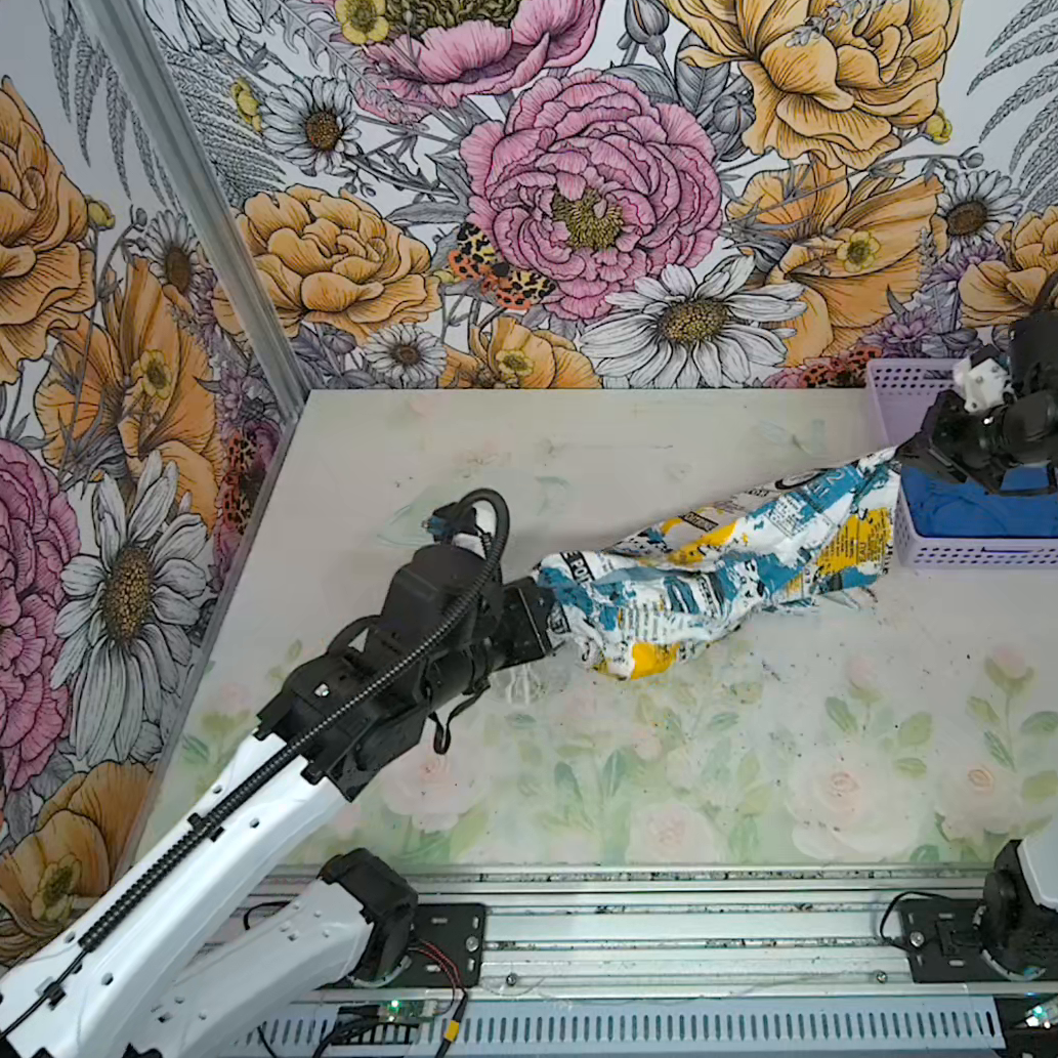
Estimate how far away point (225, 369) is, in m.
1.075
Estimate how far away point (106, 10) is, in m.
0.807
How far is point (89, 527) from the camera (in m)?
0.811
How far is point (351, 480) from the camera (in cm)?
113.3
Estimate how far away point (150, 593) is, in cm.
90.3
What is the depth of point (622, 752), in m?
0.879
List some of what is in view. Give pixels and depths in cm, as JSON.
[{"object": "white teal yellow printed garment", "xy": [639, 602], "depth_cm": 76.8}, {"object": "lavender plastic laundry basket", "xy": [906, 391], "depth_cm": 120.7}, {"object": "white slotted cable duct", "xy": [914, 1026], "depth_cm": 71.8}, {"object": "blue cloth garment", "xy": [949, 504], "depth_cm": 105.4}, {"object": "aluminium mounting rail", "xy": [606, 930], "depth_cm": 78.1}]
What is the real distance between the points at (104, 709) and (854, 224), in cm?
106.1
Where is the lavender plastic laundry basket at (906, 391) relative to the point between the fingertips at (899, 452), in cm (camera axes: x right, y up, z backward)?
13.2, 10.0, -35.9
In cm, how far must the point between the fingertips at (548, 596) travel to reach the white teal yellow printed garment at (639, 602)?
9.2
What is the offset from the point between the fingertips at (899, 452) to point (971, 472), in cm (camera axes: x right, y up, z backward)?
3.8, -2.2, 9.5
